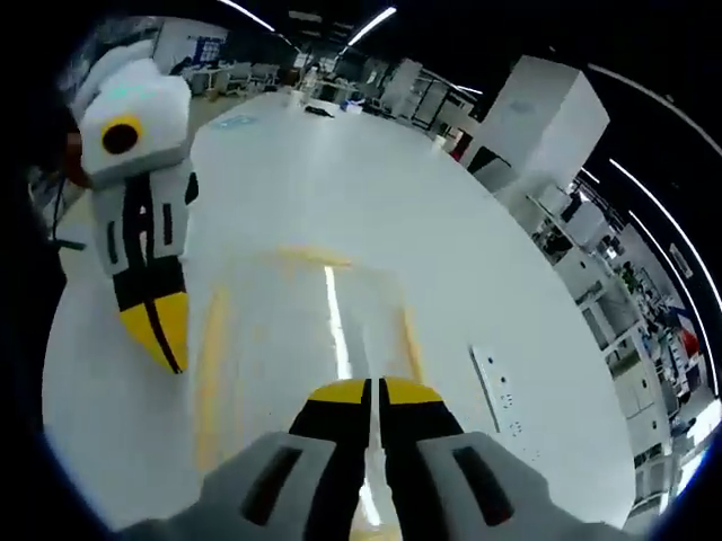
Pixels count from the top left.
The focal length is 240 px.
[INFO] depth at the spot at (x=557, y=225): 1775 mm
[INFO] the spot at (x=500, y=409) z-depth: 234 mm
[INFO] 3D dist the spot at (x=212, y=287) to the spot at (x=403, y=399): 226 mm
